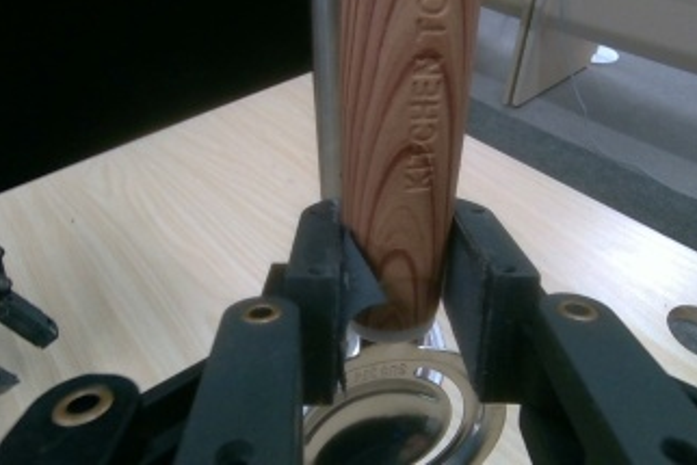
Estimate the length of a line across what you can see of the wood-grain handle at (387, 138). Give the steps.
Physical size ≈ 2.2 cm
Endpoints: (343, 138), (462, 139)
Apparent size = sqrt((462 - 343)^2 + (139 - 138)^2) = 119 px
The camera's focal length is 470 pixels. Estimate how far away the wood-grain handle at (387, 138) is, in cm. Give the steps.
Depth = focal length * physical size / apparent size = 470 * 2.2 / 119 = 8.7 cm
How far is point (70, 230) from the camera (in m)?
0.439
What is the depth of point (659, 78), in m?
2.043
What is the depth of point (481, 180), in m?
0.483
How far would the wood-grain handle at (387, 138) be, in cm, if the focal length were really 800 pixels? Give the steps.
Depth = focal length * physical size / apparent size = 800 * 2.2 / 119 = 14.8 cm
